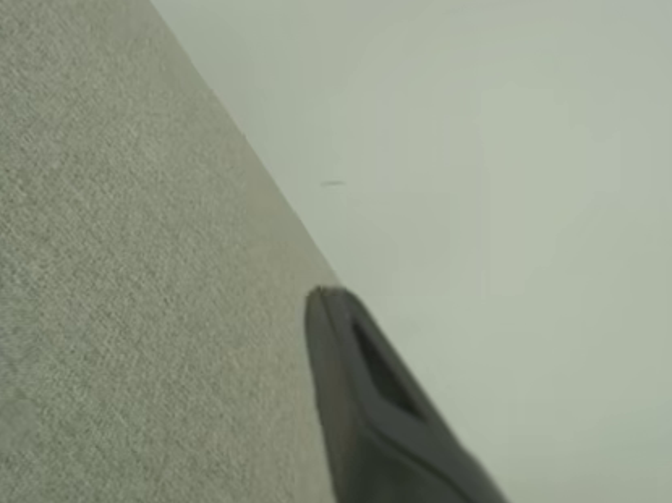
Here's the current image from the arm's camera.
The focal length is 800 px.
Is the spot at pixel 371,408 or is the spot at pixel 136,314 the farther one from the camera?
Answer: spot at pixel 136,314
How much distance separates the camera from the spot at pixel 425,450? [inches] Leave out the unit.
Answer: 3.3
Tell me the distance between the camera and the spot at pixel 429,486. [inches] Leave out the unit.
Answer: 3.2
I want the one farther from the camera, the spot at pixel 585,464 or the spot at pixel 502,49.
Answer: spot at pixel 585,464
How far is the spot at pixel 237,151 from me, looking through this camera? [inches] Leave out the unit.
Answer: 16.3
Give an estimate of the distance between the spot at pixel 429,486 and the spot at pixel 136,314. [inches] Leave out the unit.
Answer: 6.8
